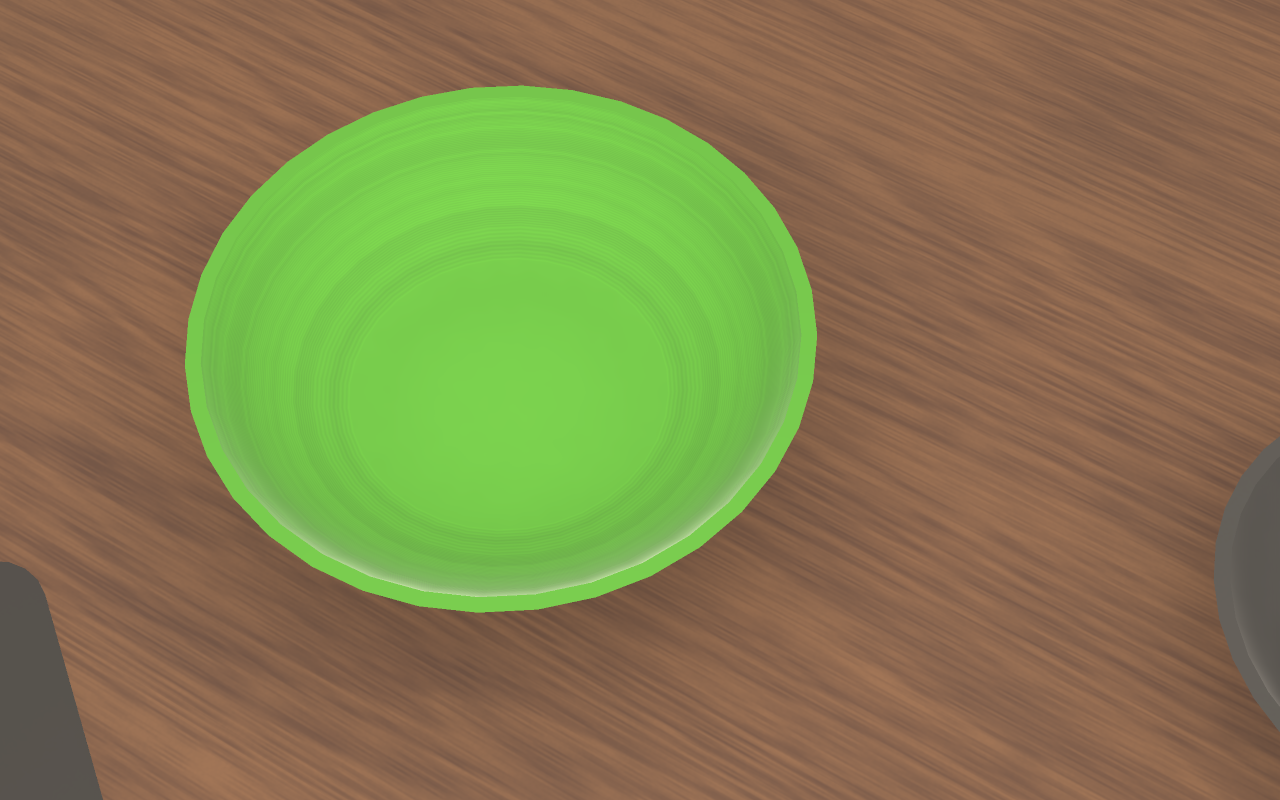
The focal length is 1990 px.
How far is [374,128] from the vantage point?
0.407 meters

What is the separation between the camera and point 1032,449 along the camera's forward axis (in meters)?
0.396

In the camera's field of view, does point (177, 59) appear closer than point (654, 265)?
No

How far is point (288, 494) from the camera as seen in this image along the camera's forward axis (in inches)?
14.73

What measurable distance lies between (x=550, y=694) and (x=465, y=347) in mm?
77

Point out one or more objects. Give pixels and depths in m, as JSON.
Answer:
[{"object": "bowl", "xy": [500, 349], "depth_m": 0.404}]

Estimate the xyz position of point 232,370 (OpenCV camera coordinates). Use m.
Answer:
(-0.079, -0.006, 0.385)

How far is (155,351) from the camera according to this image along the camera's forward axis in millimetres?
409

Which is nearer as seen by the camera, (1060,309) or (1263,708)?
(1263,708)

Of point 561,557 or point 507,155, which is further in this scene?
point 507,155

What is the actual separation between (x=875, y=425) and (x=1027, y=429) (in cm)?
3.0

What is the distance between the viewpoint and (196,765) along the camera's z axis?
1.187 ft

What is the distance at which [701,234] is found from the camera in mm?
406

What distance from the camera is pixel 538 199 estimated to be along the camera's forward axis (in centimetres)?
41.7

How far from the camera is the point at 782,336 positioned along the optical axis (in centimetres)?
38.6

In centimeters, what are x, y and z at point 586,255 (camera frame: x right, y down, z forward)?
(-1.1, -3.0, 41.5)

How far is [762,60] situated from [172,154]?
0.436 ft

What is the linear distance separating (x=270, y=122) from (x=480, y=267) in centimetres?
6.5
